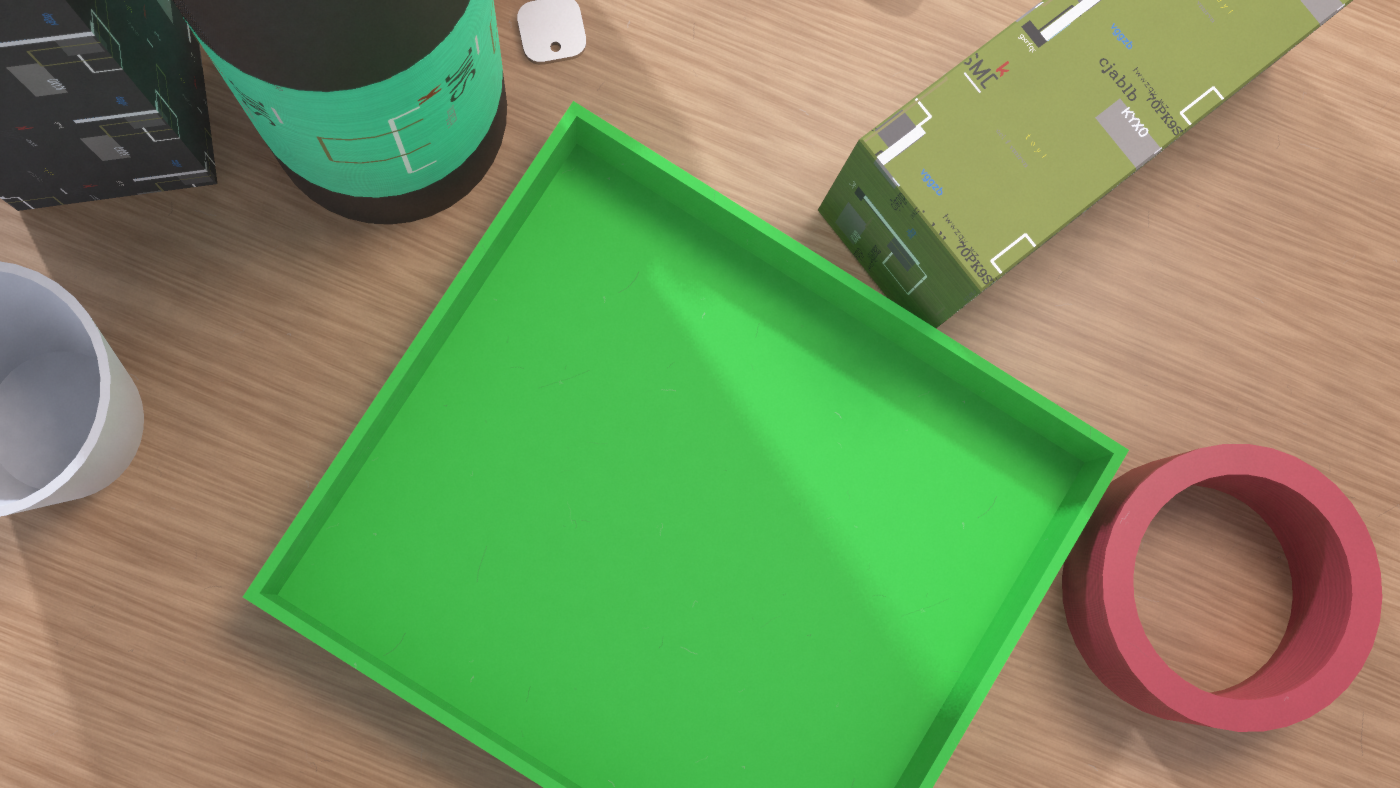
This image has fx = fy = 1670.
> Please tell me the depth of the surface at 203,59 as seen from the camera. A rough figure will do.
61 cm
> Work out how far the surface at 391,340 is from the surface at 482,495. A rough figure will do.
7 cm
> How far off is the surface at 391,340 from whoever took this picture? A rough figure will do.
60 cm
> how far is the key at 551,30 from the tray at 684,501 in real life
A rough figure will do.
18 cm
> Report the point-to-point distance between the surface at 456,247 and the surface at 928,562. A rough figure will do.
21 cm
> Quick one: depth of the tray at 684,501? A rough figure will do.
60 cm
